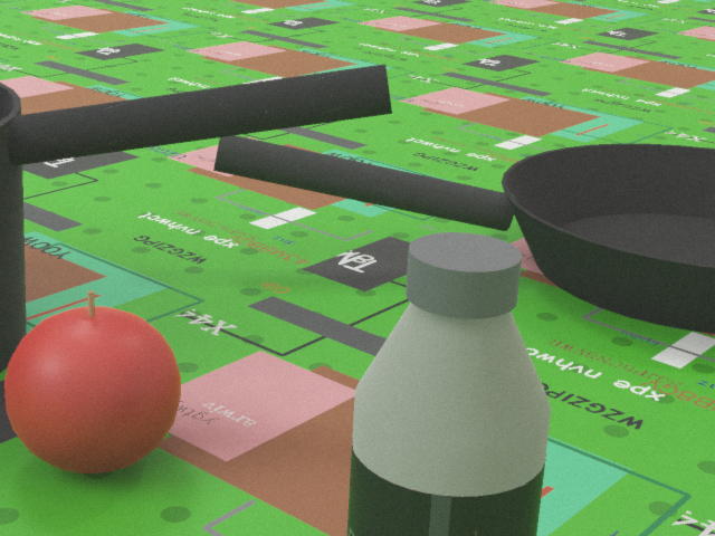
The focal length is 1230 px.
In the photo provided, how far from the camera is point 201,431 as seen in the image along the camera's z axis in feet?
1.713

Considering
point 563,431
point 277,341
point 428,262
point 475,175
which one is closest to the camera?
point 428,262

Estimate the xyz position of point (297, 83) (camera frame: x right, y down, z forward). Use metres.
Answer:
(-0.026, -0.081, 0.536)

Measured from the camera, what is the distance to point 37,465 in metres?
0.490

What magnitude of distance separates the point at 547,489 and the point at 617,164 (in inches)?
14.91

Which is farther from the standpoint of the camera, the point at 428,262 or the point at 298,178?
the point at 298,178

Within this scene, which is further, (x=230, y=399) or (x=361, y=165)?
(x=361, y=165)

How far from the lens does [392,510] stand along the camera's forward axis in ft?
1.077

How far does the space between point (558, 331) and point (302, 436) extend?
178mm

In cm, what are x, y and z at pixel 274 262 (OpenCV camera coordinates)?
(-4.8, -0.3, 71.3)

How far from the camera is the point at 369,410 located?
0.329 meters

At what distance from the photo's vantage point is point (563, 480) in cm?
49.9

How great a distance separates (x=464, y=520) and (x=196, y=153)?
630 millimetres

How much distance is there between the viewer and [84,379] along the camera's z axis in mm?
453

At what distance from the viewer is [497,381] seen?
0.320m

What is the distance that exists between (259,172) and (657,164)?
0.293 meters

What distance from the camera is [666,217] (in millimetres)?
816

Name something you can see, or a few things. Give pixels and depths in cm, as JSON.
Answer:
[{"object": "bottle", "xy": [451, 403], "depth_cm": 31.7}]
